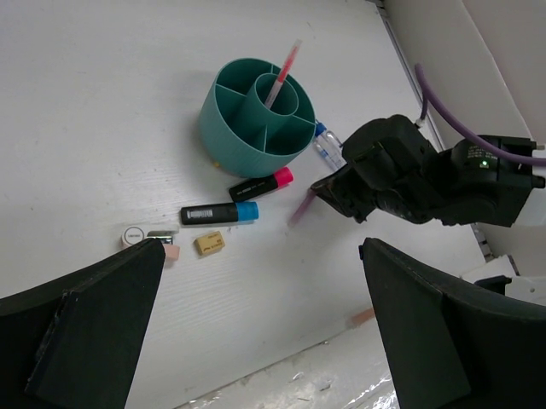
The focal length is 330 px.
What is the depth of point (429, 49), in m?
0.830
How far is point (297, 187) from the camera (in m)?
0.531
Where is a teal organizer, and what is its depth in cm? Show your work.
Position in the image: (240, 123)
Edge pixels: (213, 158), (293, 78)
Size in the image = √((293 − 213)² + (158 − 78)²) = 113 px
Actual size ≈ 16.3 cm
Distance = focal length × actual size ÷ size in the image = 330 × 16.3 ÷ 113 = 47.6 cm
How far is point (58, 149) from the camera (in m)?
0.383
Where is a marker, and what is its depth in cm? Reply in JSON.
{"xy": [252, 187], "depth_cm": 47.5}
